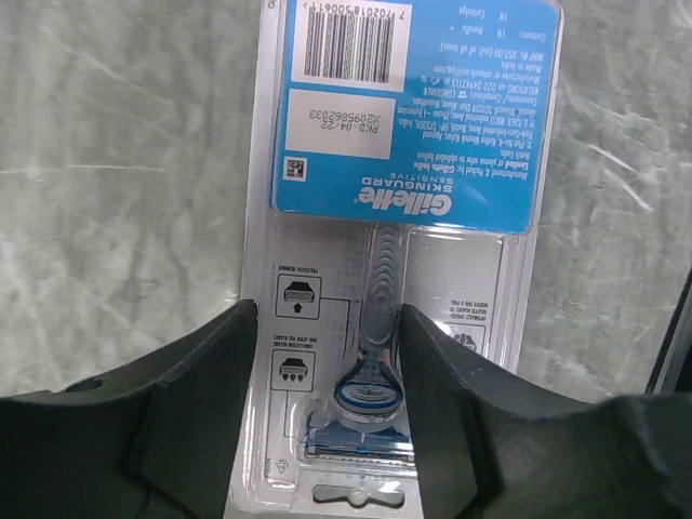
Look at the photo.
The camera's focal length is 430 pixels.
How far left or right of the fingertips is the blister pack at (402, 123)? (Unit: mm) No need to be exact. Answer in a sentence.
Compared with the fingertips, the blister pack sits off to the side by 24 mm right.
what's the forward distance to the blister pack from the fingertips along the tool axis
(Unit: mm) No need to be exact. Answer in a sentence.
The along-axis distance from the fingertips to the blister pack works out to 36 mm.
